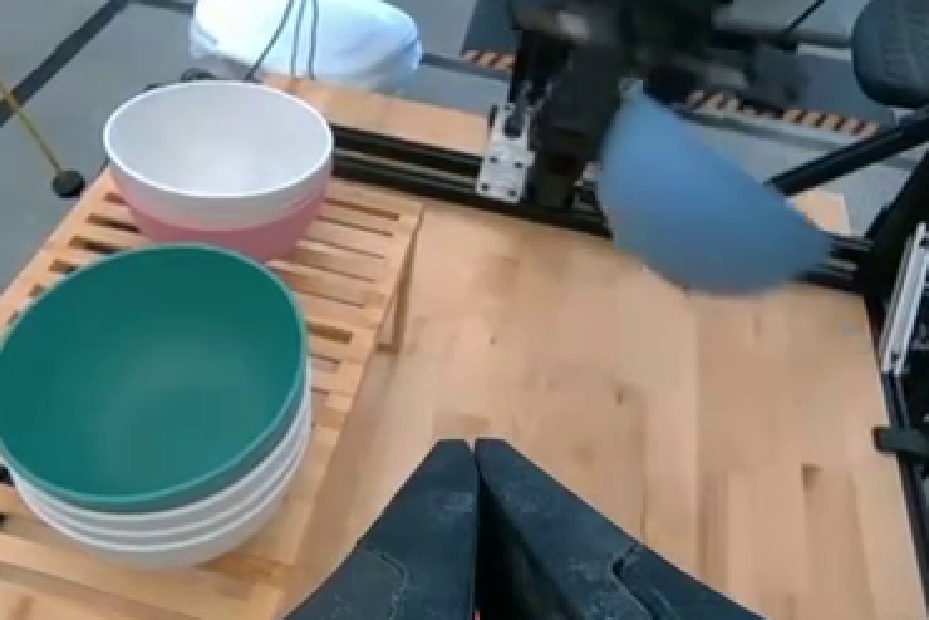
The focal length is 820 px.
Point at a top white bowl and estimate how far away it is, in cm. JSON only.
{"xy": [219, 144], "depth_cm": 60.3}
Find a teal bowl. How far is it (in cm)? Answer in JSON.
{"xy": [146, 375], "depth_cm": 43.8}
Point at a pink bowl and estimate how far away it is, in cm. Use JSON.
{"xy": [282, 232], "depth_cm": 53.9}
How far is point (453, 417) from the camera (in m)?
0.726
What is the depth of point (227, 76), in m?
1.556
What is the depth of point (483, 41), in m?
2.672
